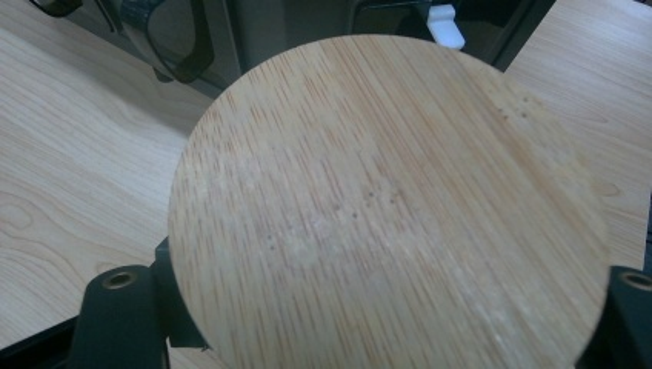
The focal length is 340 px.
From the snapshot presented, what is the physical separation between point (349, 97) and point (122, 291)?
0.064 meters

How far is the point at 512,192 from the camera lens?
6.4 centimetres

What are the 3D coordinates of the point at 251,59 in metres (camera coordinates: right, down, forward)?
(-0.039, -0.065, 0.174)

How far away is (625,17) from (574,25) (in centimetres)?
5.9

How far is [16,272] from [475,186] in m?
0.245

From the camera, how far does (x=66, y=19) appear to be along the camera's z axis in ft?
0.907

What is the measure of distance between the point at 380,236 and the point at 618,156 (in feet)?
0.948

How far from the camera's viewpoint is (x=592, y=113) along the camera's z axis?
27.1cm

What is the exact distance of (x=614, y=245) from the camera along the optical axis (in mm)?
221

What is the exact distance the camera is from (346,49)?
0.080m

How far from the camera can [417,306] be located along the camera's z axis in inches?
2.22

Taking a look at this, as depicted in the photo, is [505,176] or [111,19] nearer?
[505,176]

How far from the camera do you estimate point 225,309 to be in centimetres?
5.8

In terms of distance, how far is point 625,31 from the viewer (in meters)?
0.320

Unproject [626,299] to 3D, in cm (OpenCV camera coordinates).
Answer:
(5.8, 2.2, 6.4)

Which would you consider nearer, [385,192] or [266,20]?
[385,192]

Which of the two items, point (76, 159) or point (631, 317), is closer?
point (631, 317)

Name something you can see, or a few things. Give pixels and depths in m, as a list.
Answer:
- white clip (446, 22): 0.147 m
